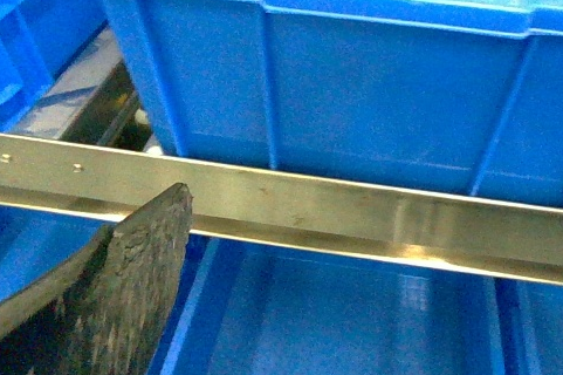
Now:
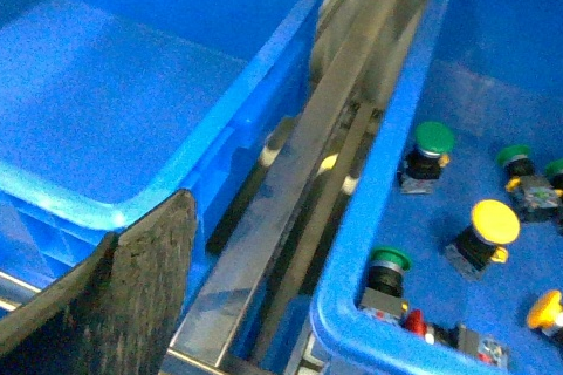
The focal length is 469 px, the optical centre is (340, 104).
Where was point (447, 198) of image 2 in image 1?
hidden
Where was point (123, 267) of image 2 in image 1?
on the gripper
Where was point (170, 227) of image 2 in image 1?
on the gripper
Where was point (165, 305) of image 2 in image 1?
on the gripper
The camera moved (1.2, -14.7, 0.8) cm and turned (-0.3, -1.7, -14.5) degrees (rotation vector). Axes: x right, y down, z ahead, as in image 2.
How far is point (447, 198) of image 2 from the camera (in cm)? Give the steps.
In image 1: hidden, so can't triangulate
Depth by eye ≈ 47.4 cm
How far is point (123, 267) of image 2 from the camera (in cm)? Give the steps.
In image 1: it moves with the camera, so can't triangulate
Depth by eye ≈ 7.4 cm
